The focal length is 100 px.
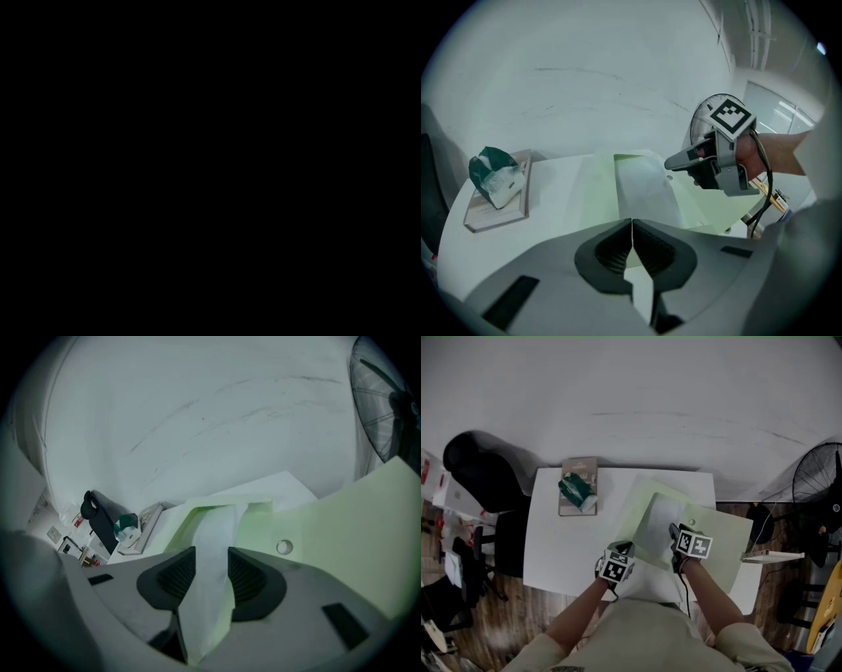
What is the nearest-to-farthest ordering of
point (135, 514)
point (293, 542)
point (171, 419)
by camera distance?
point (293, 542)
point (171, 419)
point (135, 514)

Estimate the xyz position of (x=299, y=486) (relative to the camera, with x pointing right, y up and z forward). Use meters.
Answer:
(0.249, 0.040, 0.224)

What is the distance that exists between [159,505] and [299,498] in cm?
56.3

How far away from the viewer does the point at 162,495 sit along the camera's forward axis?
0.47m

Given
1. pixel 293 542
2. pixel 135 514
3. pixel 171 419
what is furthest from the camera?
pixel 135 514

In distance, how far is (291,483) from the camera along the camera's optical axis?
244 millimetres

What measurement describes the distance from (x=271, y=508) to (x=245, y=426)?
0.28m

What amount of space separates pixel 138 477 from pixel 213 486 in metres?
0.37

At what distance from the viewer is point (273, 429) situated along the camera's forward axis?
0.27 metres

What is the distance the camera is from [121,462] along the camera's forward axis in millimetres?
367

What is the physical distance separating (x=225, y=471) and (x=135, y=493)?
49.3cm

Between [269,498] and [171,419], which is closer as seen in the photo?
[269,498]

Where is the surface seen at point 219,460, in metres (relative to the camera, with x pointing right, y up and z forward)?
(0.033, 0.153, 0.357)

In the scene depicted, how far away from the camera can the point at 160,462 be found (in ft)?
1.22

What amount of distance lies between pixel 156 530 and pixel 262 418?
57.7 cm

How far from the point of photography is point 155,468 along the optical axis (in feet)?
1.28

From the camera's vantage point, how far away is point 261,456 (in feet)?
1.10

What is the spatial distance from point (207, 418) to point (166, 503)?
42.8 centimetres

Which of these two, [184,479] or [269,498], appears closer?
[269,498]

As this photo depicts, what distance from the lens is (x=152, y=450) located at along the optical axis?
34.2 centimetres

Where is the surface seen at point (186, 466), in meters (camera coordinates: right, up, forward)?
(-0.101, 0.139, 0.378)

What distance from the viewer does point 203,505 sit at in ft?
0.79
